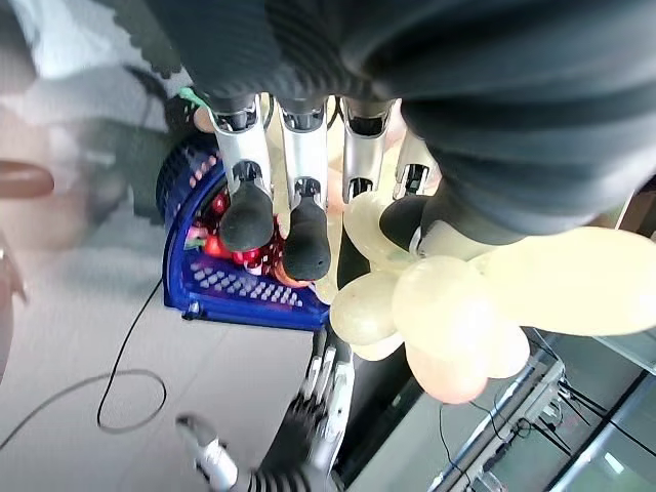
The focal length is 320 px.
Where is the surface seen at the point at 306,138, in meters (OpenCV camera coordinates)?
(-0.011, -0.049, 0.123)

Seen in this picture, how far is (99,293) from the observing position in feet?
2.625

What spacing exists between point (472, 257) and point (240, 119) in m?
0.088

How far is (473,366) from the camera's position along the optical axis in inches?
3.24

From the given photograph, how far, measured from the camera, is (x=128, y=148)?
0.656 meters

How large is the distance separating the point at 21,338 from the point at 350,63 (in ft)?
3.404

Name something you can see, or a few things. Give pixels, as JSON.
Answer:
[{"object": "pale grapes", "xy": [440, 309]}]

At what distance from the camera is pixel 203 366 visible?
116.8 centimetres

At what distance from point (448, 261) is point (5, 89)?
0.770 metres

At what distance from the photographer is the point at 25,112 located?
54.3 cm

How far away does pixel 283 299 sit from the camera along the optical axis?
2.198ft

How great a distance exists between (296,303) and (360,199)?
584 millimetres

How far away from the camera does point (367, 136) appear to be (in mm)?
127

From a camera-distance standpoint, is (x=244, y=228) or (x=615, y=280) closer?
(x=615, y=280)

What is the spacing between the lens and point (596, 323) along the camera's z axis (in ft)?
0.242

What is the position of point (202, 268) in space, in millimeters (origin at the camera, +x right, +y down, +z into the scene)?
(-236, 3, 571)

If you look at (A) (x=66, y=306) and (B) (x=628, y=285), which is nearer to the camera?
(B) (x=628, y=285)

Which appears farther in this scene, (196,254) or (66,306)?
(66,306)
